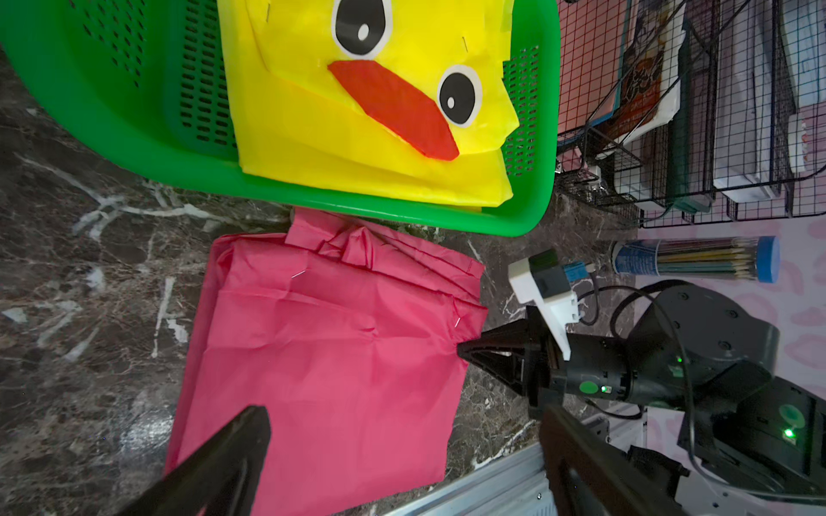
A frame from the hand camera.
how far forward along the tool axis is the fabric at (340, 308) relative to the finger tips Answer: roughly 6.2 in
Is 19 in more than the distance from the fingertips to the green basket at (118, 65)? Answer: yes
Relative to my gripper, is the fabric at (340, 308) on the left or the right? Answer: left
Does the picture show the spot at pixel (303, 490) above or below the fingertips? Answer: below
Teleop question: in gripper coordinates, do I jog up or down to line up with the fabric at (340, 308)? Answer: down
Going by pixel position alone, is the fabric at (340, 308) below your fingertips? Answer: no
